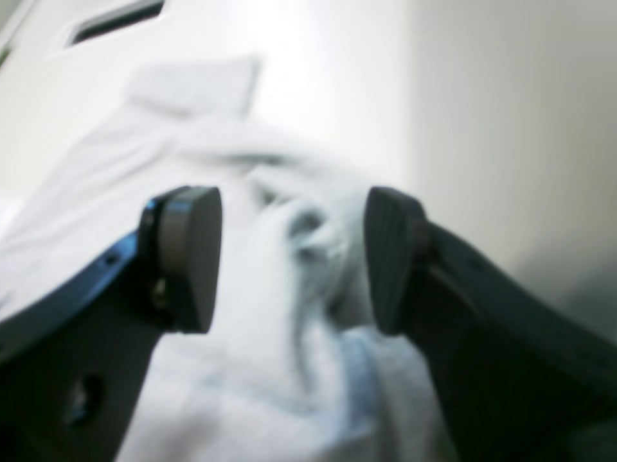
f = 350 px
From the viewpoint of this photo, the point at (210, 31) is forty-one centimetres away.
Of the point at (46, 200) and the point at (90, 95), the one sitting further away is the point at (90, 95).
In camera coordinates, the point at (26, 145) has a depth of forty-four centimetres.
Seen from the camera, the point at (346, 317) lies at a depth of twenty-three centimetres.
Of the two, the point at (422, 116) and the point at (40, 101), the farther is the point at (40, 101).
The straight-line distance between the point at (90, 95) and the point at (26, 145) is eleven centimetres.
